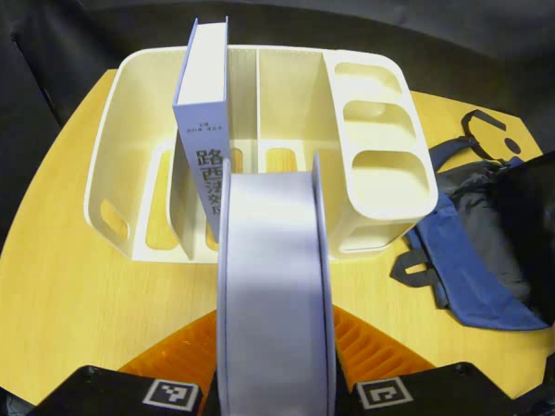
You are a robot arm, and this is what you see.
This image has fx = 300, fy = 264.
Estimate the real-world distance between pixel (317, 259) and pixel (105, 312).
a: 21.8 centimetres
b: 32.4 centimetres
b
Work out how far pixel (481, 102) is from pixel (307, 299).
a: 40.9 centimetres
b: 77.4 centimetres
c: 146.3 centimetres
b
Is the distance from the camera to pixel (190, 357) smaller than the distance from the camera to pixel (481, 102)?
a: No
b: Yes
b
Please compare pixel (393, 179) and pixel (307, 299) and say which is nearer to the camera.
a: pixel (307, 299)
b: pixel (393, 179)
a
